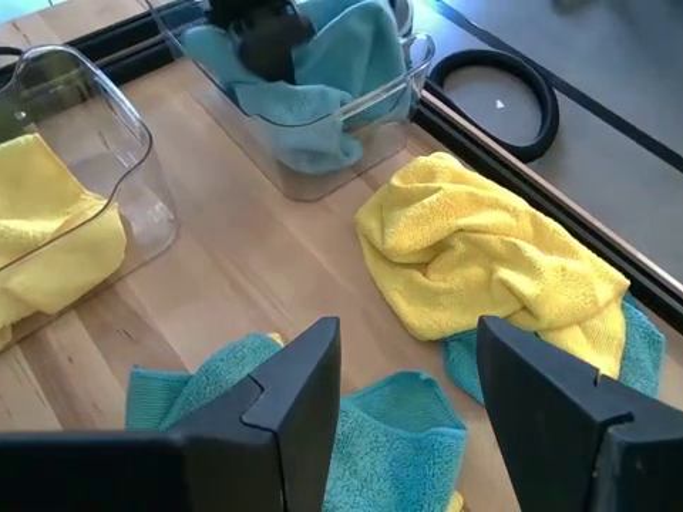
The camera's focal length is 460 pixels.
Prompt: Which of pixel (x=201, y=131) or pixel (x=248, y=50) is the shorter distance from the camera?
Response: pixel (x=248, y=50)

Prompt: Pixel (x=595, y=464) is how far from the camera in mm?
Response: 58

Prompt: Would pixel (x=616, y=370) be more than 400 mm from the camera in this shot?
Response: No.

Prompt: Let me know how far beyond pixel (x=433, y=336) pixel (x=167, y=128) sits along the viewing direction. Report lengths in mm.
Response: 140

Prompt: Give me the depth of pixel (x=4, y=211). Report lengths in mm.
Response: 386

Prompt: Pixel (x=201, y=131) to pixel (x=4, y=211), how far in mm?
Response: 186

